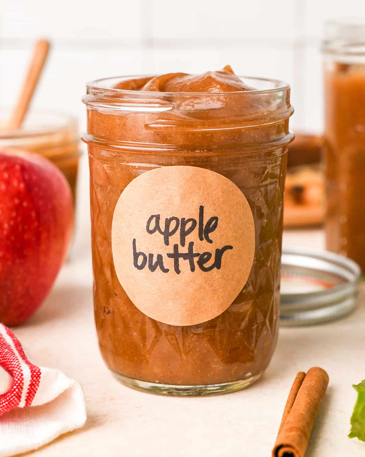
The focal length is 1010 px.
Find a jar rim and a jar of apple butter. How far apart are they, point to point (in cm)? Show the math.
Jar rim: at (113, 90), depth ≈ 32.4 cm
Jar of apple butter: at (196, 176), depth ≈ 31.8 cm
Gap across the image ≈ 3.8 cm
Depth gap = 32.4 − 31.8 = 0.6 cm
Distance = √(gap across the image² + depth gap²) = √(3.8² + 0.6²) = 3.8 cm
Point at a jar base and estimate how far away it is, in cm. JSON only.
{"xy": [186, 389], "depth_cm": 33.1}
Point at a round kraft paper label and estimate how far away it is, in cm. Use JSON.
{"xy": [182, 244], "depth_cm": 32.3}
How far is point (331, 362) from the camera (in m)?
0.362
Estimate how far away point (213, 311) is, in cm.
32.8
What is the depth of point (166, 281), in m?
0.326
